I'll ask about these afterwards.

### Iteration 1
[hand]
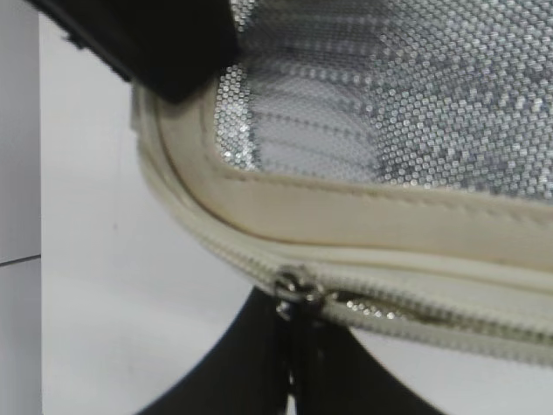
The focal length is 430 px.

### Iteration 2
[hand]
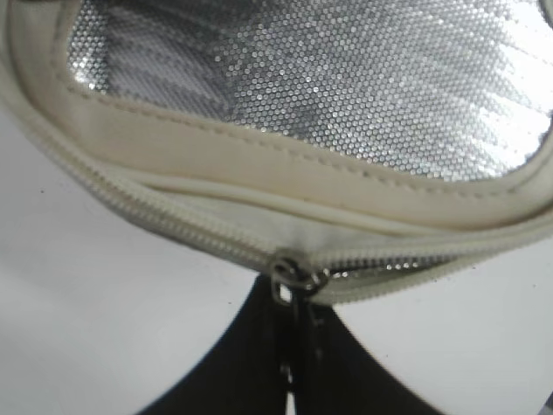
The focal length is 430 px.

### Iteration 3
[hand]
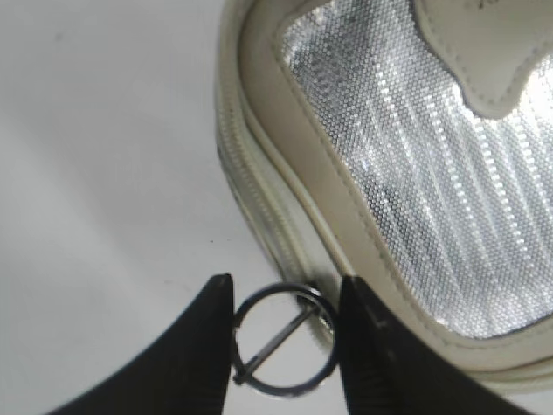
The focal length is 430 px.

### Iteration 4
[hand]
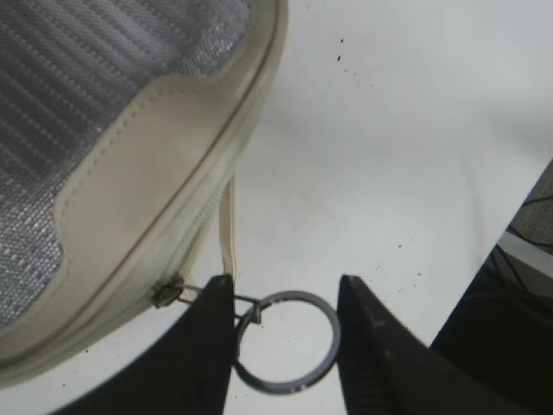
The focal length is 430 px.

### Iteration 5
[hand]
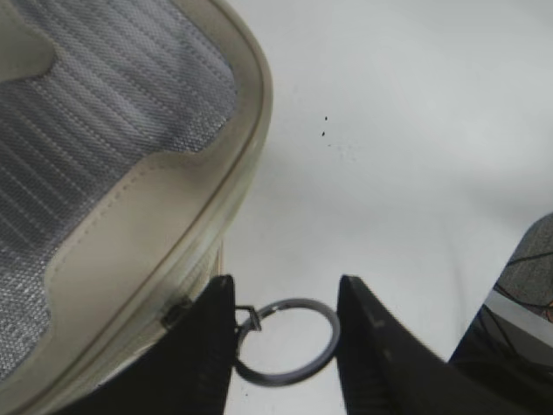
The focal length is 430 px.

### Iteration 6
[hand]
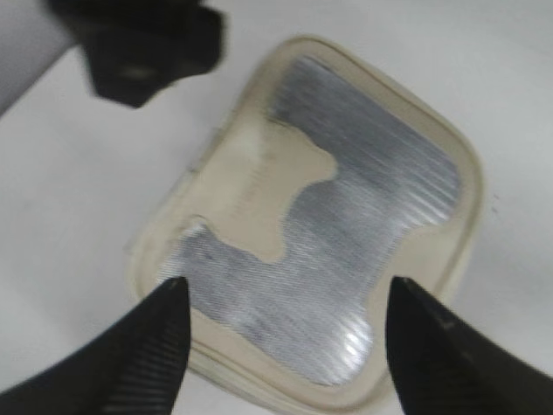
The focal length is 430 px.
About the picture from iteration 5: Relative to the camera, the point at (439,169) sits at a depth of 329 mm.
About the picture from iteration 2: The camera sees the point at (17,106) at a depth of 223 mm.
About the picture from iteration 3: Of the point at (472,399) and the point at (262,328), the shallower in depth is the point at (472,399).
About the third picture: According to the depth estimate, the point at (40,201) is 284 mm from the camera.
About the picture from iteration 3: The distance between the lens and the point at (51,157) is 281 mm.
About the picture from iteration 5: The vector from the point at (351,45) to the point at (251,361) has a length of 237 mm.
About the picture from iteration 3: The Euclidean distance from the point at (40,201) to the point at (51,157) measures 30 mm.
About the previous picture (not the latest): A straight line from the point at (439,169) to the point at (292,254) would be 132 mm long.
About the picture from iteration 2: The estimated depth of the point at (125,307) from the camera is 249 mm.
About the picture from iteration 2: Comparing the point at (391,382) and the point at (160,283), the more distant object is the point at (160,283).
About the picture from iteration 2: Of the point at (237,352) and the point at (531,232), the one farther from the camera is the point at (531,232).
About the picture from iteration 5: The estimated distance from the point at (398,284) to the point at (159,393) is 278 mm.
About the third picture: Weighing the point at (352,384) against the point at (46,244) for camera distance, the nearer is the point at (352,384).
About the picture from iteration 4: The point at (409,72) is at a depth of 297 mm.
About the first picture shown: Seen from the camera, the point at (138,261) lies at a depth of 303 mm.
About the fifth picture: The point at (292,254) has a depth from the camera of 306 mm.
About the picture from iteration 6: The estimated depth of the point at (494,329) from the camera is 343 mm.
